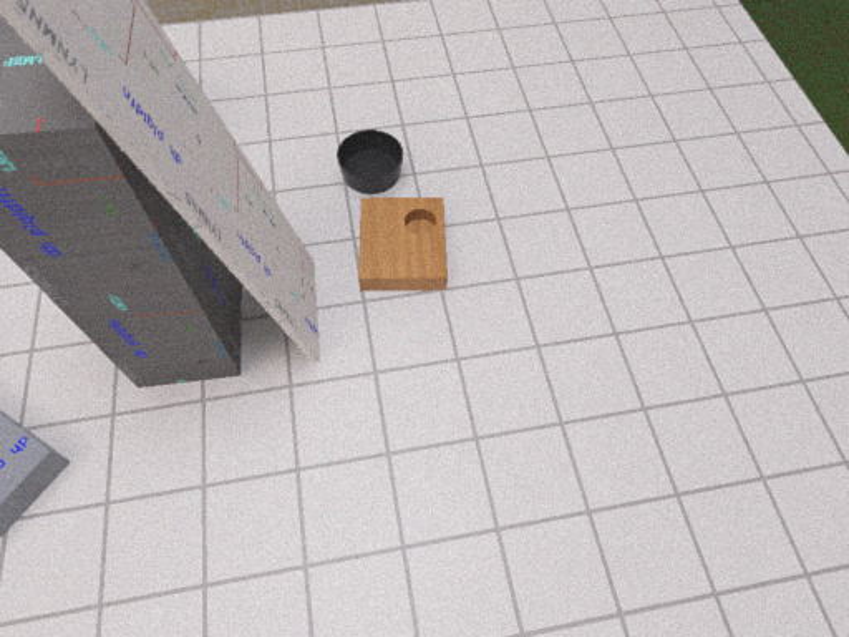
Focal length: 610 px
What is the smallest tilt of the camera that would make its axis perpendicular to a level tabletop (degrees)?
30

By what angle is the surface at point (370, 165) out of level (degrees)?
0

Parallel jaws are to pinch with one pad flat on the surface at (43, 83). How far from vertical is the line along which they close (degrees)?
0

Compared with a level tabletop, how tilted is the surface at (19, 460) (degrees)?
0

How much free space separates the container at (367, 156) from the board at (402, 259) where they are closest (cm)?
1.3

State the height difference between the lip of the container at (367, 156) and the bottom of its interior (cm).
1.5

